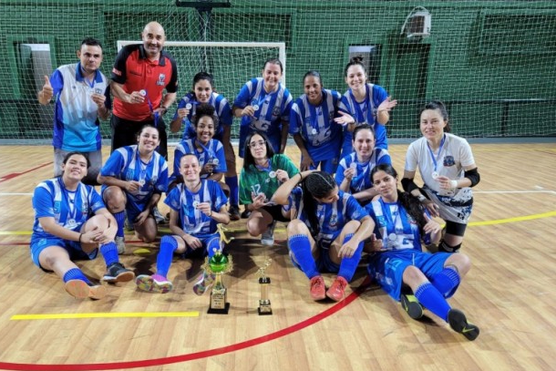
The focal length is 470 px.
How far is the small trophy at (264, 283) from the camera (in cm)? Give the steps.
Edges: (266, 260), (266, 315)
Physical size: about 33.8 cm
Size in the image = 315 - 260 = 55 px
Depth = focal length * physical size / size in the image = 470 * 33.8 / 55 = 288.8 cm
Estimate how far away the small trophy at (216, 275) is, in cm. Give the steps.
Edges: (219, 251), (216, 314)
Physical size: about 38.7 cm
Size in the image = sqrt((219 - 216)^2 + (314 - 251)^2) = 63 px
Depth = focal length * physical size / size in the image = 470 * 38.7 / 63 = 288.7 cm
